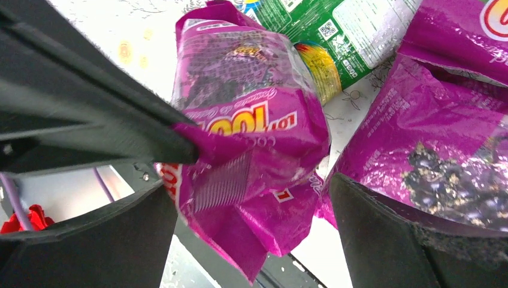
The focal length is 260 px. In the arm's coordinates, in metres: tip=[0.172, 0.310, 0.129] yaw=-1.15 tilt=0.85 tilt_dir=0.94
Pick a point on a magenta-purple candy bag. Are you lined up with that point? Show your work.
Magenta-purple candy bag: at (456, 38)
Where the gripper would land, going straight down: (255, 178)
Error right in the picture ≈ 0.093 m
Error up in the picture ≈ 0.077 m
Picture right, in the arm's axes = (cos(yaw), sin(yaw)) = (cos(-1.15), sin(-1.15)) = (0.408, -0.913)
Picture up, in the arm's axes = (-sin(yaw), cos(yaw)) = (0.913, 0.408)
Move = error right × picture right + error up × picture up = 0.093 × (0.408, -0.913) + 0.077 × (0.913, 0.408) = (0.108, -0.053) m
Target = tip + move = (0.172, 0.310) + (0.108, -0.053) = (0.280, 0.257) m
Length of the move = √(0.108² + (-0.053)²) = 0.120 m
Lined up (within 0.02 m)? 0.120 ≥ 0.02, so no
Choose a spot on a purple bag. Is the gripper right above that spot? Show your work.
Purple bag: at (244, 93)
Where the gripper would land, going straight down: (255, 178)
Error right in the picture ≈ 0.007 m, ignoring height (the point only appears left of the landing spot because of the viewpoint)
Error up in the picture ≈ 0.047 m
Picture right, in the arm's axes = (cos(yaw), sin(yaw)) = (cos(-1.15), sin(-1.15)) = (0.408, -0.913)
Picture up, in the arm's axes = (-sin(yaw), cos(yaw)) = (0.913, 0.408)
Move = error right × picture right + error up × picture up = 0.007 × (0.408, -0.913) + 0.047 × (0.913, 0.408) = (0.046, 0.013) m
Target = tip + move = (0.172, 0.310) + (0.046, 0.013) = (0.218, 0.323) m
Length of the move = √(0.046² + 0.013²) = 0.048 m
Lined up (within 0.02 m)? 0.048 ≥ 0.02, so no
